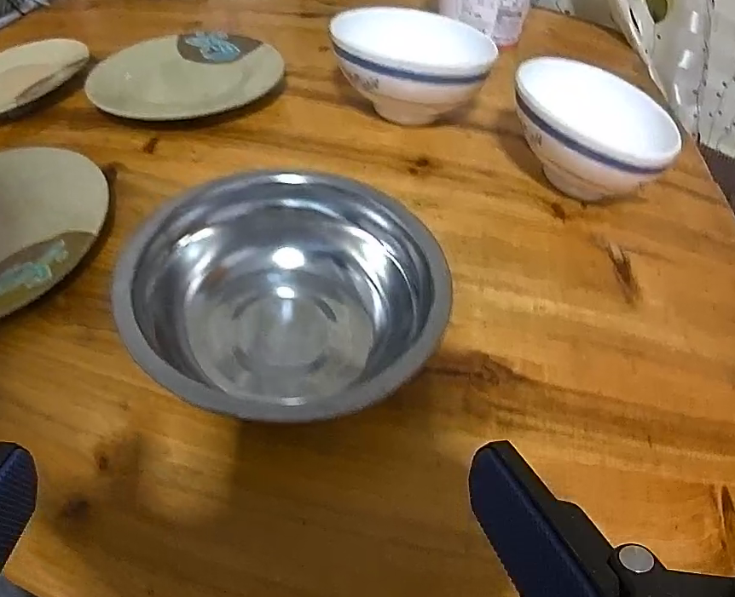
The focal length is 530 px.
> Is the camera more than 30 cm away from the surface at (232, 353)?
no
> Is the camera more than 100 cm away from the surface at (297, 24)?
no
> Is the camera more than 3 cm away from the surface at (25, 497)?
yes
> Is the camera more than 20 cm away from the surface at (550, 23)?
yes
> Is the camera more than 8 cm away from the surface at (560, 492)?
yes
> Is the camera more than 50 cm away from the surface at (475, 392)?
no
